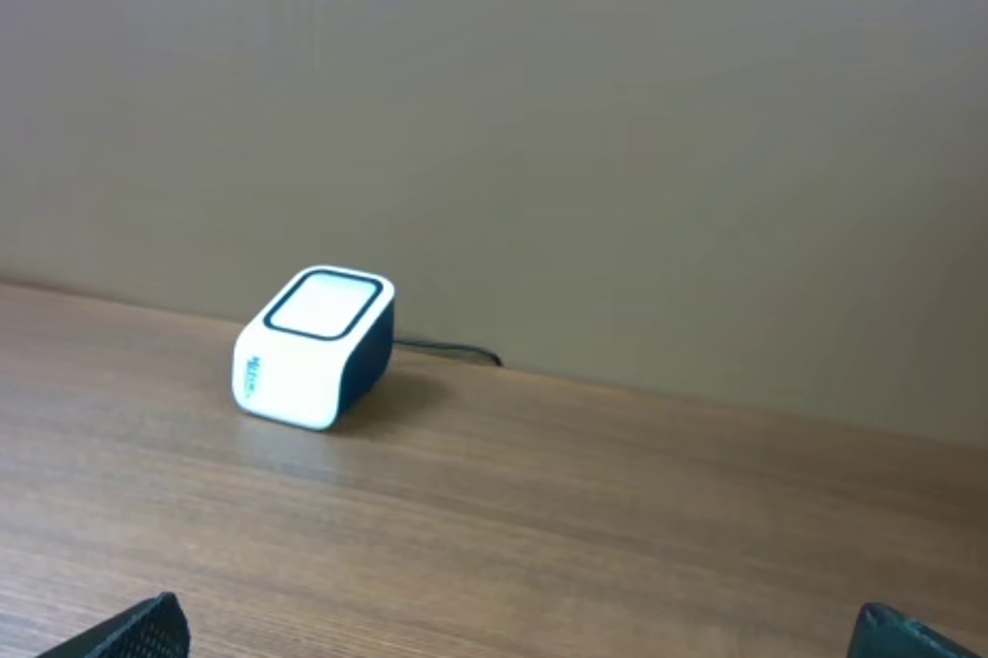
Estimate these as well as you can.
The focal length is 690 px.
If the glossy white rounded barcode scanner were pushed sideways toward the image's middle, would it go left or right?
right
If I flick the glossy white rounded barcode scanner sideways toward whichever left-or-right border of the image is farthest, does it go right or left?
right
